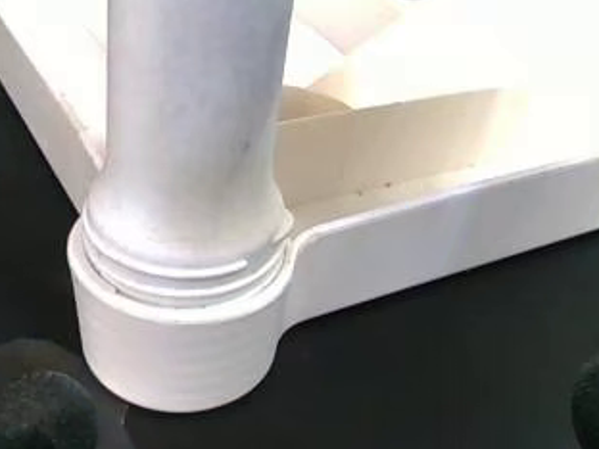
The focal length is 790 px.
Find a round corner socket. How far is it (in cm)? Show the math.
Location: (173, 359)
Opposite edges: (77, 310), (278, 342)
Span in the image = sqrt((278 - 77)^2 + (342 - 310)^2) = 204 px
Actual span ≈ 5.1 cm
Depth = focal length * actual span / span in the image = 790 * 5.1 / 204 = 19.7 cm
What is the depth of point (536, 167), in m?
0.235
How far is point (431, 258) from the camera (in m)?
0.237
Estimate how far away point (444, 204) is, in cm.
22.2
